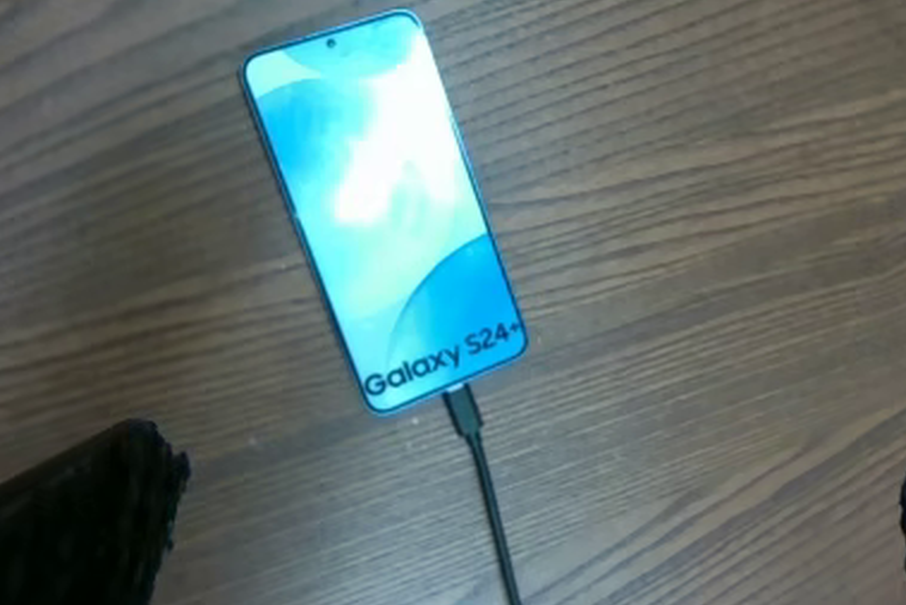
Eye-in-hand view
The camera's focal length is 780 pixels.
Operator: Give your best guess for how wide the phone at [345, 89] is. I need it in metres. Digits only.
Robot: 0.074
